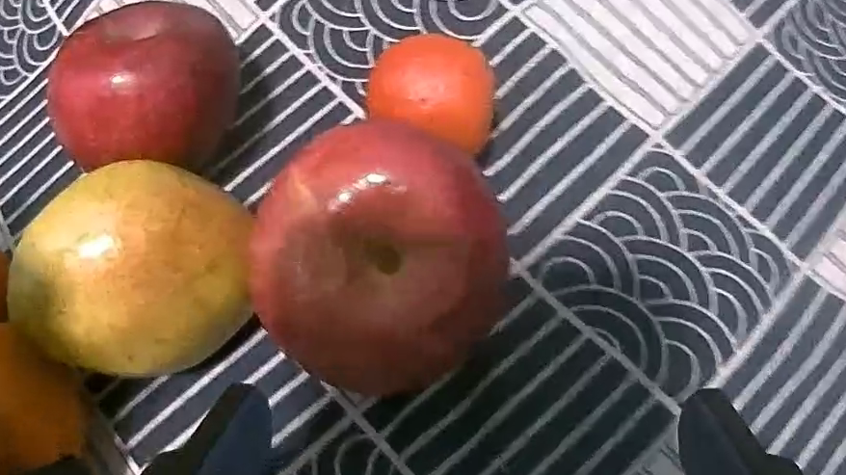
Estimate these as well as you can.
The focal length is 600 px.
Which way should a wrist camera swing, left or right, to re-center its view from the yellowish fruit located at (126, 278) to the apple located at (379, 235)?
right
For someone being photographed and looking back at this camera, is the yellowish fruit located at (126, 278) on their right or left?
right
